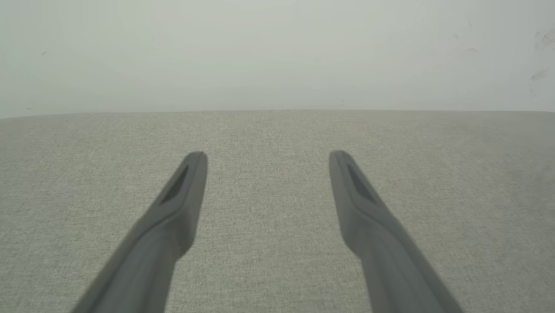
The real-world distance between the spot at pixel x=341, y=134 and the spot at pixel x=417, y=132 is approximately 4.5 inches.
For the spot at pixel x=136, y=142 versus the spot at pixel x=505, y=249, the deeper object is the spot at pixel x=136, y=142.
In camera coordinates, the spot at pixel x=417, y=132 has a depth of 17.1 inches.
